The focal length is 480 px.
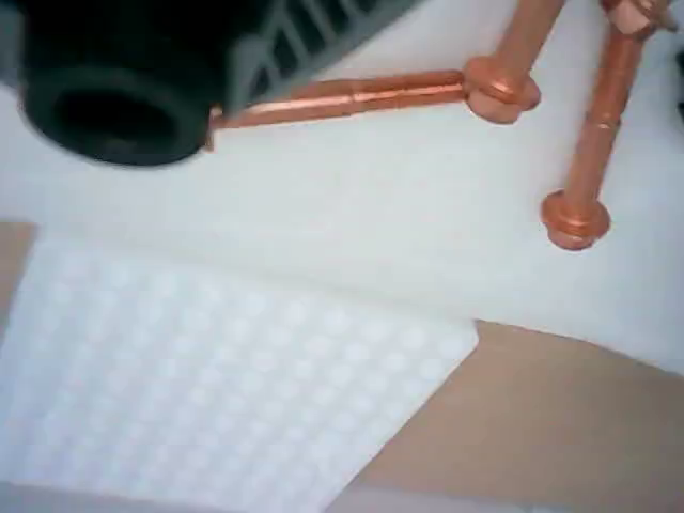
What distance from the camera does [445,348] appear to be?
7.23 inches

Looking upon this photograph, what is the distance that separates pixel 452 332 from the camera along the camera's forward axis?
7.12 inches

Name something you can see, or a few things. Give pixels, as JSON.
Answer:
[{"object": "black sleeve", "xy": [108, 102]}, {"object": "white foam block", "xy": [215, 397]}]
